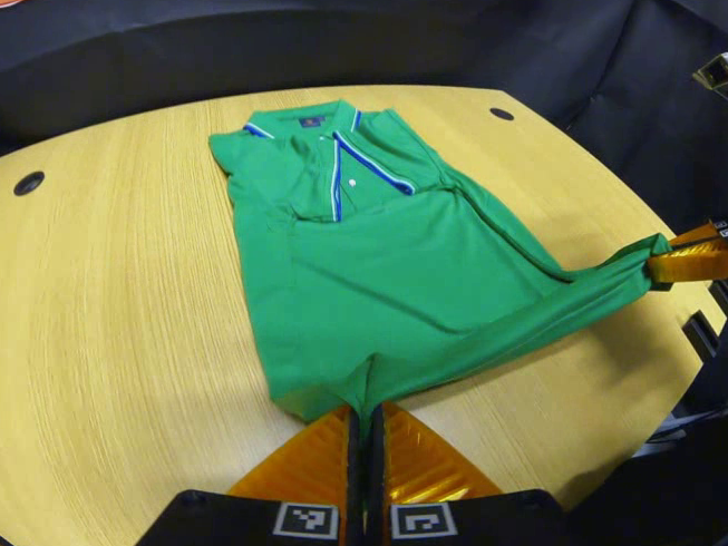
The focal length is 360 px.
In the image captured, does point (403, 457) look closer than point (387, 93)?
Yes

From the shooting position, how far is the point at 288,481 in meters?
0.086

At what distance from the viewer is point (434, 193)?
14.92 inches

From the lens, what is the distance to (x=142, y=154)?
0.384 metres

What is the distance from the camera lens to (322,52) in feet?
1.673

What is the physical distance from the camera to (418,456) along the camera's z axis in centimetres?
10.0

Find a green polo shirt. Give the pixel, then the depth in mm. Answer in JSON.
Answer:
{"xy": [375, 271], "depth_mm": 294}

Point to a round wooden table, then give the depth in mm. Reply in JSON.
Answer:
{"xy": [106, 327], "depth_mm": 224}

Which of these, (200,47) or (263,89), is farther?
(263,89)

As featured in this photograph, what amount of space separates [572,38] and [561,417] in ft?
3.174

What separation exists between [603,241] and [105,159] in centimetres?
68.4

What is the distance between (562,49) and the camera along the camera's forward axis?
0.633m

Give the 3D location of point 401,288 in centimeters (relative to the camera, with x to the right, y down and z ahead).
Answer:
(3.1, 1.4, 28.7)

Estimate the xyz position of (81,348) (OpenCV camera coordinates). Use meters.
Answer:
(-0.220, 0.068, 0.208)

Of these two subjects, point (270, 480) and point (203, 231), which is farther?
point (203, 231)

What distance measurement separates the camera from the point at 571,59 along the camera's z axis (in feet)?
2.154

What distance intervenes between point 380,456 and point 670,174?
1.122m

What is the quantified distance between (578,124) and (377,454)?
3.711 ft

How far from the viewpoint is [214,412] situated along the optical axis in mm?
202
